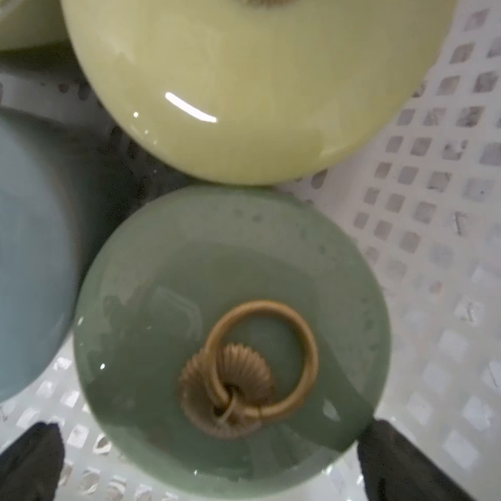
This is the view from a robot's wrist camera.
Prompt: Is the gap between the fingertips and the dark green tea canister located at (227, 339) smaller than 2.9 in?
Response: Yes

